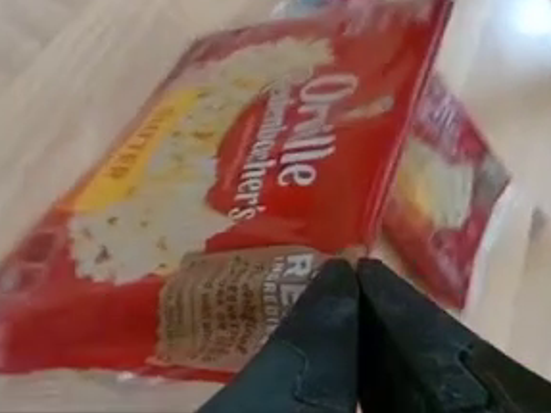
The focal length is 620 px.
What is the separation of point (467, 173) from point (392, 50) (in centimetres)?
19.3

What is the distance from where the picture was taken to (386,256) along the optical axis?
0.981ft

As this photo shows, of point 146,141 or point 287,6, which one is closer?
point 146,141

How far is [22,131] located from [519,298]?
11.55 inches

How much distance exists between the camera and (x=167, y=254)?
0.146 metres

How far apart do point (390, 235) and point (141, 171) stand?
0.153 meters

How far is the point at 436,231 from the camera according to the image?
0.310 metres

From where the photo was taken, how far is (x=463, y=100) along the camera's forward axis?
0.377 meters

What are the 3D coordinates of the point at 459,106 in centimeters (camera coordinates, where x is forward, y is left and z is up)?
(34.8, -10.5, 5.7)

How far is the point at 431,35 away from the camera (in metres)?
0.158

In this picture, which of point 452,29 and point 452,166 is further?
point 452,29

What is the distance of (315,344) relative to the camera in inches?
2.87

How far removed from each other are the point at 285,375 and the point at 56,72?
17.7 centimetres

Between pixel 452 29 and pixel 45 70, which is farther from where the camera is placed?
pixel 452 29

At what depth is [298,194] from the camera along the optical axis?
13.8 centimetres

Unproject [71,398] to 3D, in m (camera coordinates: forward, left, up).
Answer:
(0.195, 0.062, -0.059)

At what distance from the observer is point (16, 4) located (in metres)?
0.208

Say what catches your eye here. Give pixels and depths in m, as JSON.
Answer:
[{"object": "bag", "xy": [214, 198], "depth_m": 0.153}]
